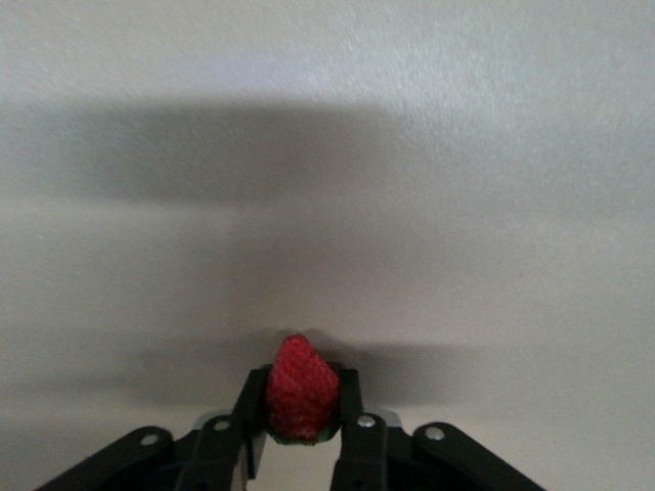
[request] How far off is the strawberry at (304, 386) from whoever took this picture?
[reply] 13.7 centimetres.
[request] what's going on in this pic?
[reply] A black two-fingered gripper is holding a red strawberry in front of a plain, pale grey surface with soft shadows on it.
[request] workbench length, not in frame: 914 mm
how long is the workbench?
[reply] 914 mm
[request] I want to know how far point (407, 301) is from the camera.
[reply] 15.0 centimetres.
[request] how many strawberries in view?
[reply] just one
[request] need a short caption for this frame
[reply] Strawberry held in a black gripper
